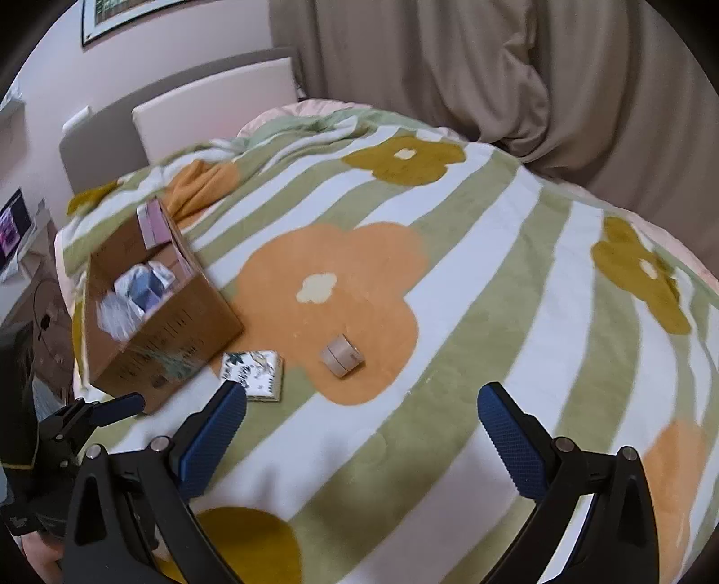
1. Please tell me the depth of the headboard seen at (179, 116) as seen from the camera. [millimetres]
The depth is 643 millimetres.
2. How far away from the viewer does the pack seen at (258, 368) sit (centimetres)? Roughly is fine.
25 centimetres from the camera.
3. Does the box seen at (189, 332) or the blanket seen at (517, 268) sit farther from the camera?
That's the blanket.
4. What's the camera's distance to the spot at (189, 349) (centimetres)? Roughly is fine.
It's roughly 25 centimetres from the lens.
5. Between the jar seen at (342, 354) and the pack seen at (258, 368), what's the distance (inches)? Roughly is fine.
My estimate is 3 inches.
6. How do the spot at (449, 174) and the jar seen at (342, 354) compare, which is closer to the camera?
Should be the jar seen at (342, 354).
